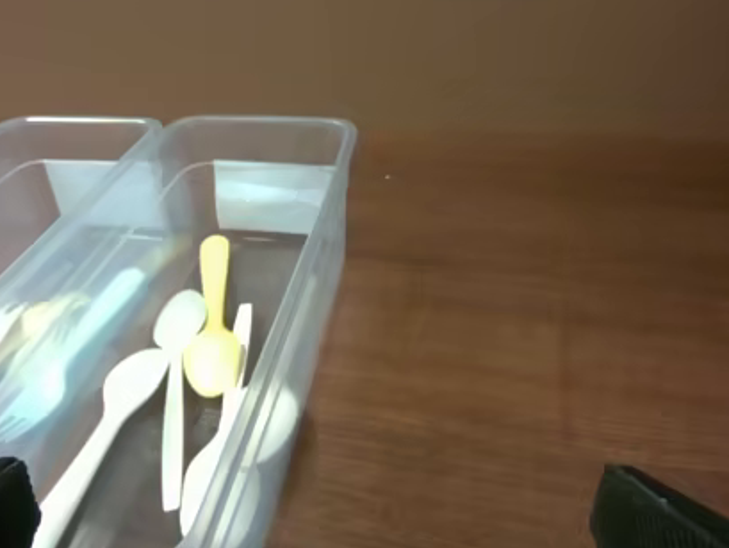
Q1. In this picture, how far from the camera is the spoons at (x=204, y=341)? Use cm. Answer in a sentence.
A1. The distance from the camera to the spoons at (x=204, y=341) is 33.3 centimeters.

Q2. Q: distance between point (x=277, y=211) and the spoons at (x=204, y=341)? Use cm. Answer in a sentence.
A2. In the real scene, point (x=277, y=211) and the spoons at (x=204, y=341) are separated by 12.9 centimeters, point to point.

Q3. Estimate how far from the lens point (x=556, y=297) is. Use cm. Answer in a sentence.
A3. Looking through the camera, point (x=556, y=297) is about 39.0 centimeters away.

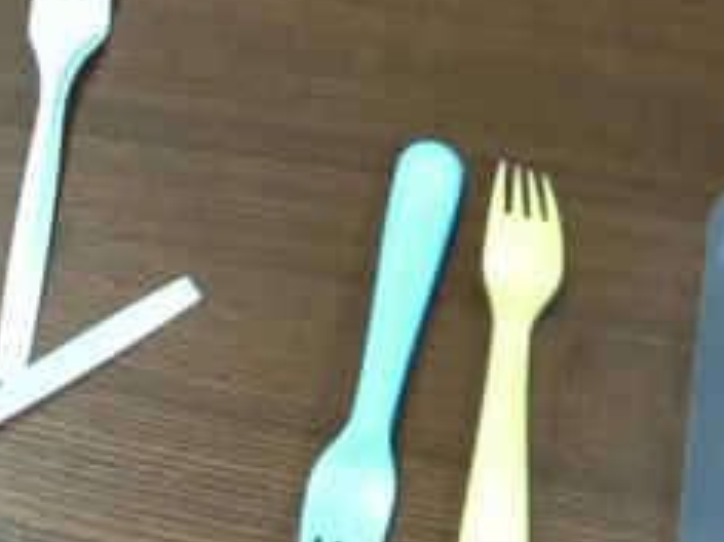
Q4. In this picture, how far from the camera is the yellow fork at (x=500, y=408)? Use cm. Answer in a sentence.
A4. The distance from the camera to the yellow fork at (x=500, y=408) is 31.2 centimeters.

Q5. Q: distance between point (x=38, y=241) and point (x=13, y=7)? Use cm. Answer in a sentence.
A5. In the real scene, point (x=38, y=241) and point (x=13, y=7) are separated by 9.0 centimeters, point to point.

Q6. Estimate how far from the lens point (x=75, y=334) is. Use cm. Answer in a sentence.
A6. Looking through the camera, point (x=75, y=334) is about 30.0 centimeters away.

